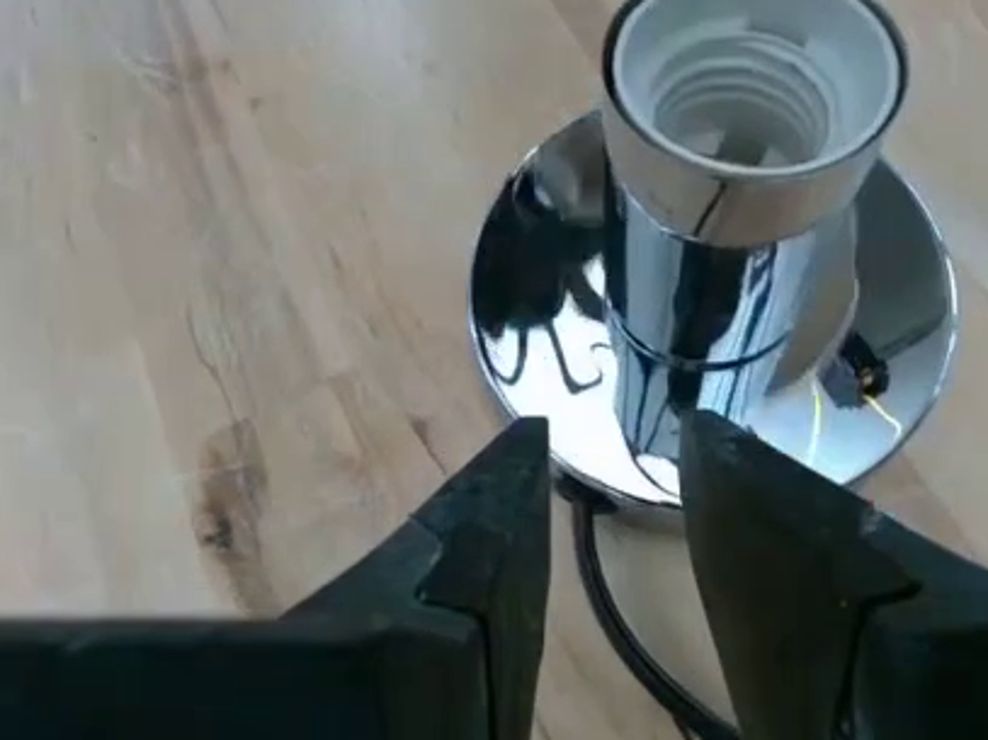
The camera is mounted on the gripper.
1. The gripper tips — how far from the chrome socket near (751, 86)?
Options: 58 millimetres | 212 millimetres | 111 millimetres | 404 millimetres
58 millimetres
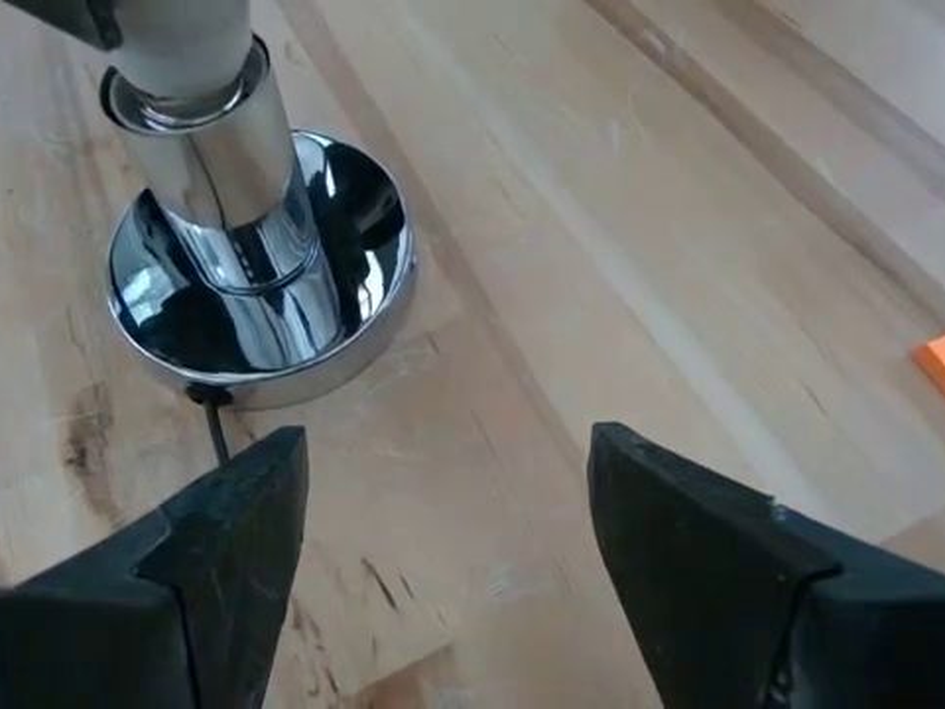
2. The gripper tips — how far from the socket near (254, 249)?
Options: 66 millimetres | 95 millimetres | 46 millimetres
95 millimetres
